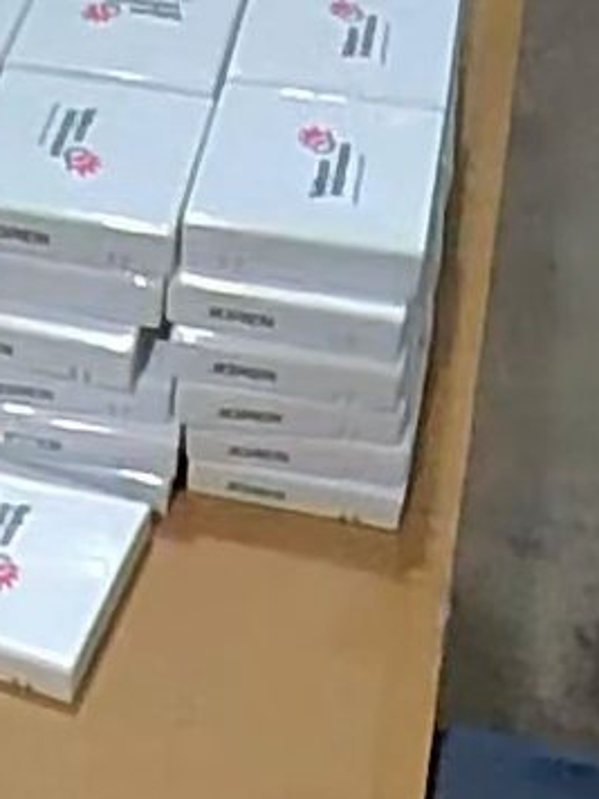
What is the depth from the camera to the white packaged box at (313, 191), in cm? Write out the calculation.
Edge pixels: (195, 176), (436, 208)
Actual span across the view ≈ 8.9 cm
Apparent span = √((436 − 195)² + (208 − 176)²) = 243 px
Focal length ≈ 1560 px
Distance = focal length × actual span ÷ apparent span = 1560 × 8.9 ÷ 243 = 57.1 cm
